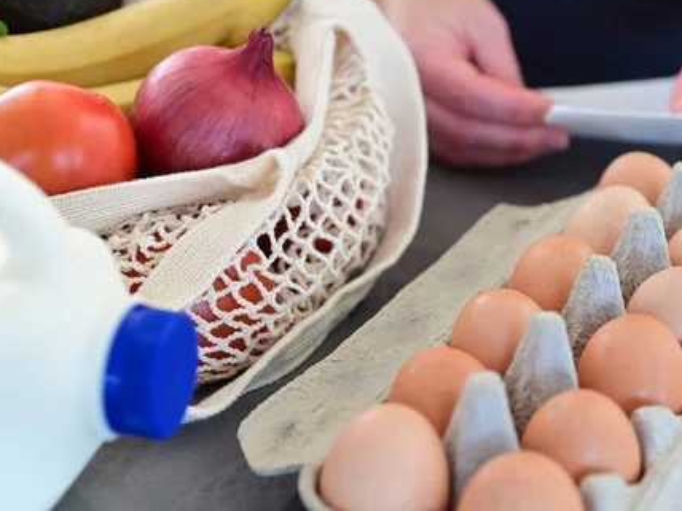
Operator: Looking at the red onion at pixel (214,107), how wide is it? [millimeters] Digits only.
Robot: 71
Operator: How far is the mesh string bag at pixel (284,239) from me, looking through this camera? [millimeters] Digits only.
Robot: 698
Operator: Which is closer: the shopping list paper at pixel (630,113), the tomato at pixel (56,136)?
Robot: tomato
